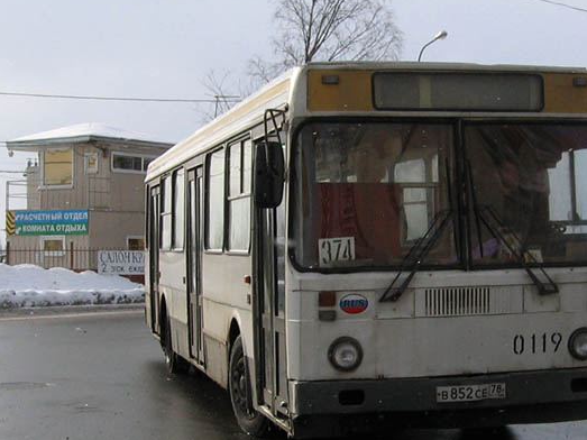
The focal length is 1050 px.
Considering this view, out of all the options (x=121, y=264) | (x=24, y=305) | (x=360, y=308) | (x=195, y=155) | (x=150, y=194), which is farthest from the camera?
(x=121, y=264)

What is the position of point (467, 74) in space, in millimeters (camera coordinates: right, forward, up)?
(1240, 7442, 1037)

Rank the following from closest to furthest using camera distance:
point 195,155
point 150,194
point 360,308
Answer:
point 360,308, point 195,155, point 150,194

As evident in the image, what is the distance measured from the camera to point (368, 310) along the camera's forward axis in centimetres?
703

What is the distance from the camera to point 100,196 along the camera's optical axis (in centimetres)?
4250

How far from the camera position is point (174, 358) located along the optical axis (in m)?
13.8

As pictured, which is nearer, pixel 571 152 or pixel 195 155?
pixel 571 152

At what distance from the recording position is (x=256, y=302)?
27.1 ft

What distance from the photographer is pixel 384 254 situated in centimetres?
711

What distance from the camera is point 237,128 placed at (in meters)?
9.10

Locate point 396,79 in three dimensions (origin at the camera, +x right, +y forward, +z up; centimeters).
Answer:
(72, 733, 98)

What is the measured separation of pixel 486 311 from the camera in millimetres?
7177

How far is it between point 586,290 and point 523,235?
1.96 ft

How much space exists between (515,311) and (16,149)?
39.7 meters

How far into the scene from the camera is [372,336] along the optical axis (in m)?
7.03

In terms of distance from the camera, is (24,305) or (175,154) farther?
(24,305)

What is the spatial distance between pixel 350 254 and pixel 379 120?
954 mm

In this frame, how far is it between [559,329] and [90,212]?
116 ft

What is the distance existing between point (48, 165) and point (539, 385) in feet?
126

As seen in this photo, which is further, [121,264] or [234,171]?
[121,264]

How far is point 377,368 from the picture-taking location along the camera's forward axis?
7.03 meters

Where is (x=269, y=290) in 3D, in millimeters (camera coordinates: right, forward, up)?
(-171, 7798, -517)

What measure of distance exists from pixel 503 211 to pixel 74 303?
26280mm
